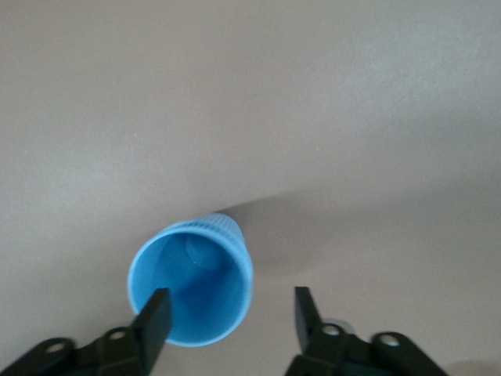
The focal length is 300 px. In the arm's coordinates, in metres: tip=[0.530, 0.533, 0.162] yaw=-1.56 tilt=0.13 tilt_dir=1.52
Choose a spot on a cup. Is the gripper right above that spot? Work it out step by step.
Cup: at (197, 258)
Going straight down, the gripper lands at: (243, 271)
Offset right in the image ≈ -0.064 m
Offset up in the image ≈ -0.027 m, ignoring height (the point only appears above the landing spot because of the viewpoint)
Image right, in the arm's axes = (cos(yaw), sin(yaw)) = (cos(-1.56), sin(-1.56)) = (0.011, -1.000)
Image up, in the arm's axes = (-sin(yaw), cos(yaw)) = (1.000, 0.011)
Move = offset right × image right + offset up × image up = -0.064 × (0.011, -1.000) + (-0.027) × (1.000, 0.011) = (-0.028, 0.064) m
Target = tip + move = (0.530, 0.533) + (-0.028, 0.064) = (0.502, 0.597) m
Length of the move = √((-0.028)² + 0.064²) = 0.070 m
Lined up (within 0.02 m)? 0.070 ≥ 0.02, so no
